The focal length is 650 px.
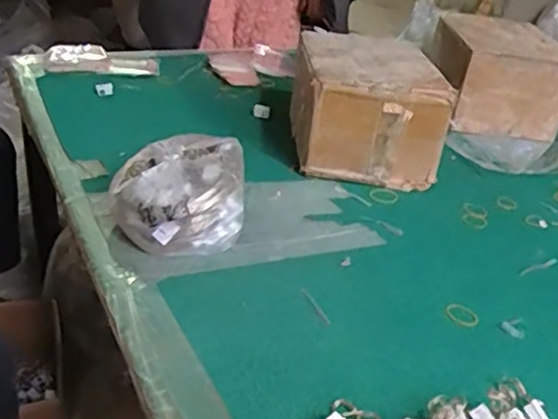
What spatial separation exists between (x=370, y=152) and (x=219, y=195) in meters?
0.294

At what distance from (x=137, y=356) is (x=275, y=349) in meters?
0.132

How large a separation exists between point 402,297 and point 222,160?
26.3cm

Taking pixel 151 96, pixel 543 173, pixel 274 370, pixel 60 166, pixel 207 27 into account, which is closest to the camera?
pixel 274 370

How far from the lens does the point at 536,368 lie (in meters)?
0.663

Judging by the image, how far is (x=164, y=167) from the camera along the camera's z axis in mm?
786

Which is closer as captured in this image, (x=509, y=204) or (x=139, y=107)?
(x=509, y=204)

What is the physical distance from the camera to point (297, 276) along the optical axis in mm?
751

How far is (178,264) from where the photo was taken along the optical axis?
2.436 feet

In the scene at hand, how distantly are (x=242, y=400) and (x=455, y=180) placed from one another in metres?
0.581

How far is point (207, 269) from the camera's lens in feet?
2.428

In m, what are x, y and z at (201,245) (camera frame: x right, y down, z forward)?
(-0.091, 0.041, 0.757)

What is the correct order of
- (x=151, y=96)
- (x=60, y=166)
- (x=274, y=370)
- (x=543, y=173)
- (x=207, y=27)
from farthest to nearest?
(x=207, y=27)
(x=151, y=96)
(x=543, y=173)
(x=60, y=166)
(x=274, y=370)

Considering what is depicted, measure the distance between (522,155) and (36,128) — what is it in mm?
814

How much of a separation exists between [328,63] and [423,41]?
548 mm

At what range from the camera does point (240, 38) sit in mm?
1544

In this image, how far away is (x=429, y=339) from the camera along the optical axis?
677 millimetres

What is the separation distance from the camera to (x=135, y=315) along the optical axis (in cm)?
66.0

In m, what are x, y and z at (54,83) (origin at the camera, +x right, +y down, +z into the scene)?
(-0.428, -0.239, 1.243)

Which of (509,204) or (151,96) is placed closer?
(509,204)

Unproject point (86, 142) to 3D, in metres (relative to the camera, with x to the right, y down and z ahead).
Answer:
(-0.358, -0.124, 1.209)

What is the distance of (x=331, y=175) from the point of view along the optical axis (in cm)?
97.2

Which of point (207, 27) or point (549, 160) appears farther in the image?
point (207, 27)
